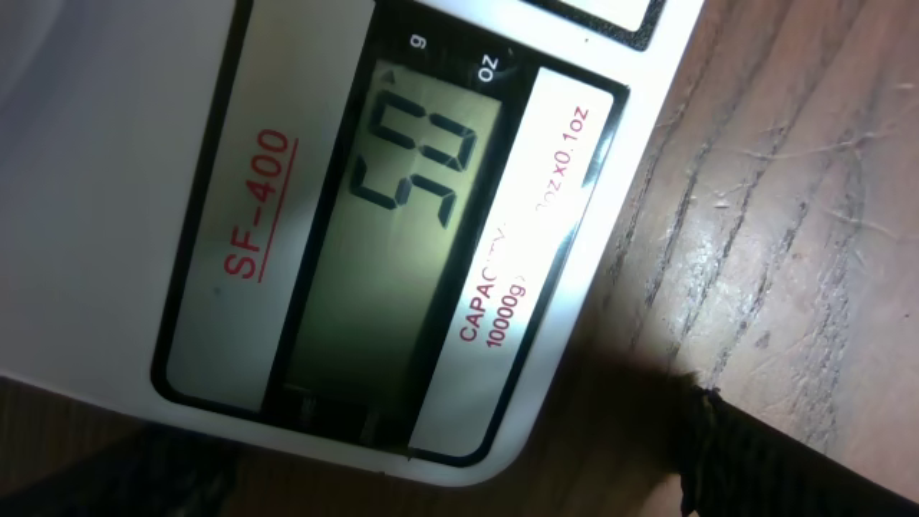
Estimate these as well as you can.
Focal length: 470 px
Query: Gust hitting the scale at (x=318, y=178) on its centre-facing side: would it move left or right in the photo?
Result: left
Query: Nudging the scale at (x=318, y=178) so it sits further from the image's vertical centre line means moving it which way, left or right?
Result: left
